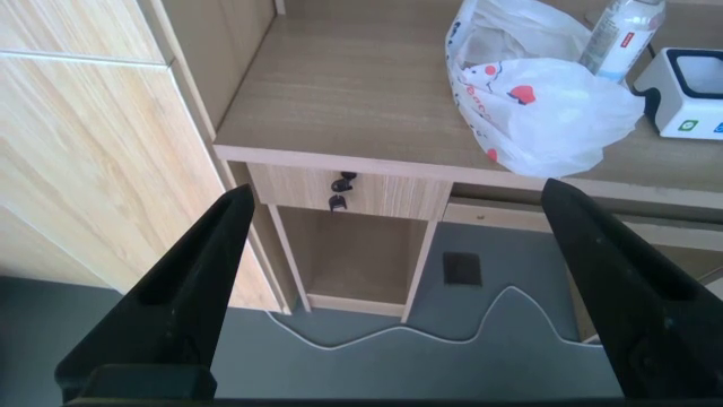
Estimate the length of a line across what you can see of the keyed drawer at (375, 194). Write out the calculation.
Real span ≈ 28.1 cm
Edges: (255, 182), (445, 201)
Span in the image = √((445 - 255)² + (201 - 182)²) = 191 px
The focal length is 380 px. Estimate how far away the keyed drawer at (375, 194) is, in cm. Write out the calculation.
Depth = focal length · real span / span in the image = 380 · 28.1 / 191 = 55.9 cm
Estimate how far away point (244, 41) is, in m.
0.552
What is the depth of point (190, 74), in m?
0.422
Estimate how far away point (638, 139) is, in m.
0.506
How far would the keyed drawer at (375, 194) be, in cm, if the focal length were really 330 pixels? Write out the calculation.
Depth = focal length · real span / span in the image = 330 · 28.1 / 191 = 48.5 cm
